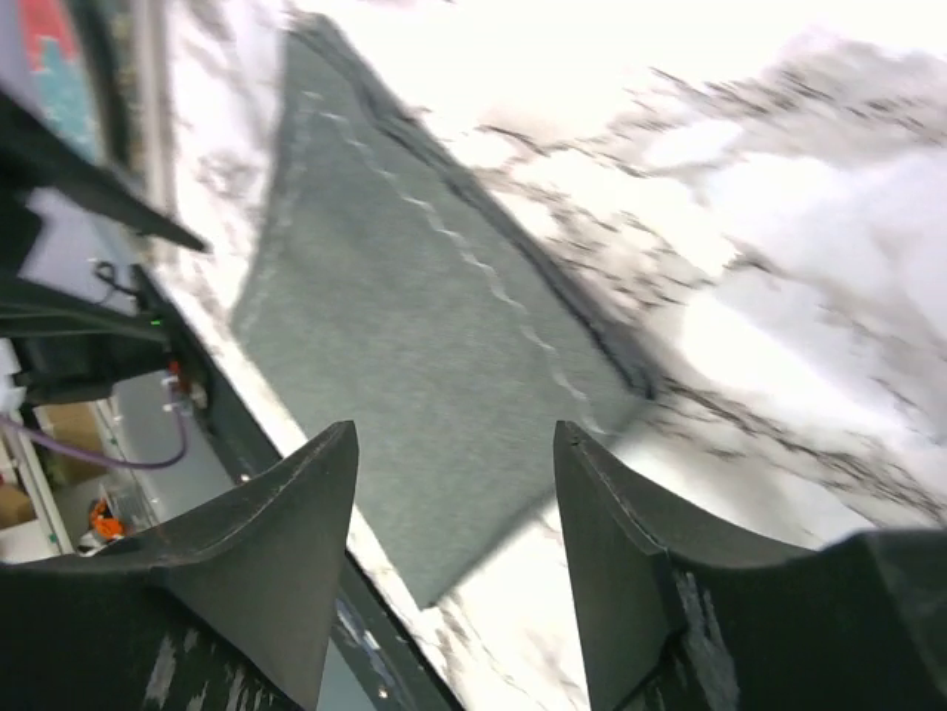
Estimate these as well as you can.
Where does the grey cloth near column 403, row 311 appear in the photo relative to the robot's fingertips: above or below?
above
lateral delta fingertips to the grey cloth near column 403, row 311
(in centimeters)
3.2cm to the left
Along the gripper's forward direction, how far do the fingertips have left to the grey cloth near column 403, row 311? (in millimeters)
about 133mm
